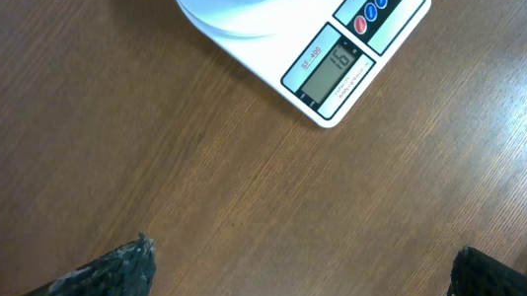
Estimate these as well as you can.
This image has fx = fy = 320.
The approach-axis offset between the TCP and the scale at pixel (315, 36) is 22.1 cm.
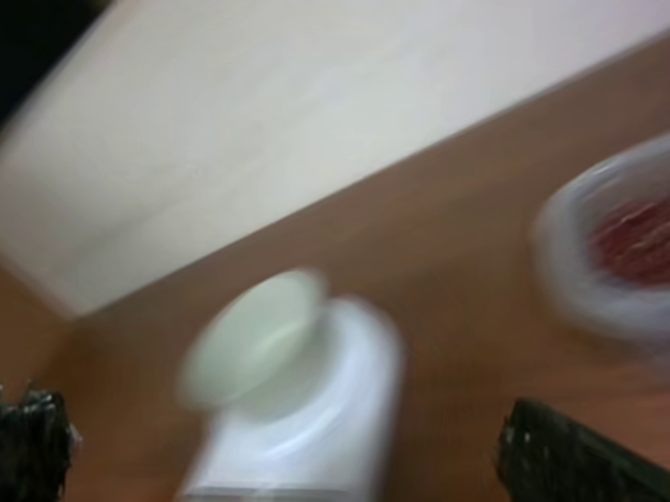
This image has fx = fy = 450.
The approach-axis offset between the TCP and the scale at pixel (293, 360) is 15.9 cm.
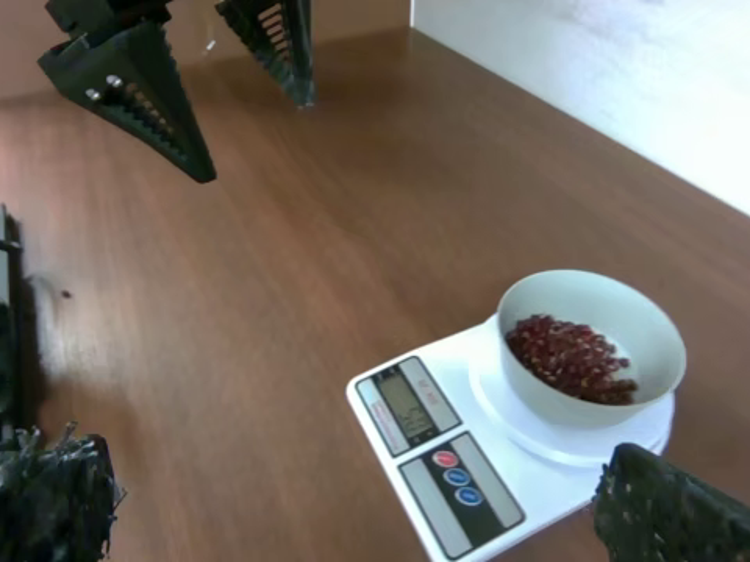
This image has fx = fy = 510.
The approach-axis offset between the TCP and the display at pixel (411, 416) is 22.5 cm.
